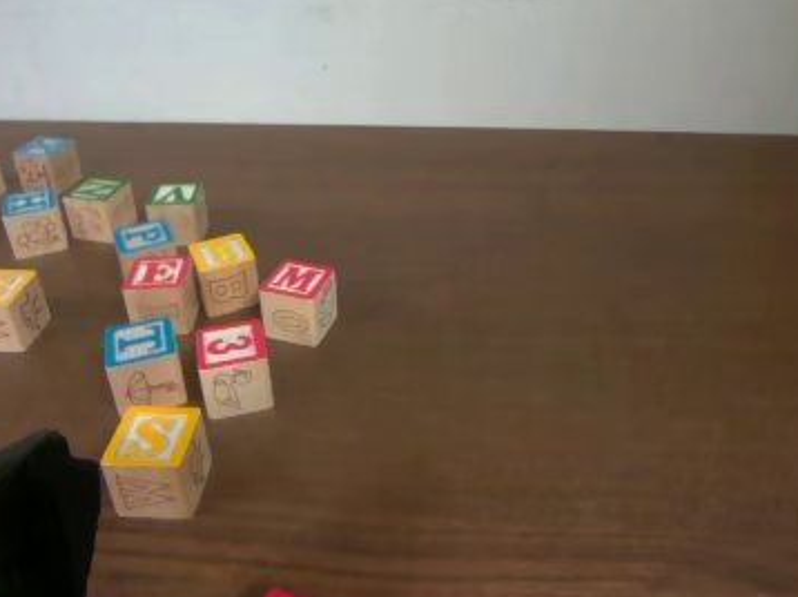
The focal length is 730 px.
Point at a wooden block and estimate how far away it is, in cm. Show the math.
Pixel: (157, 462)
Edge pixels: (156, 406), (156, 517)
Span in pixels = 517 - 406 = 111 px
Physical span ≈ 4.3 cm
Distance = focal length × physical span / span in pixels = 730 × 4.3 / 111 = 28.3 cm
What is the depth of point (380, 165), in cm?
56.8
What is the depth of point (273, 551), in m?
0.273
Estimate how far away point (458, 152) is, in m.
0.591
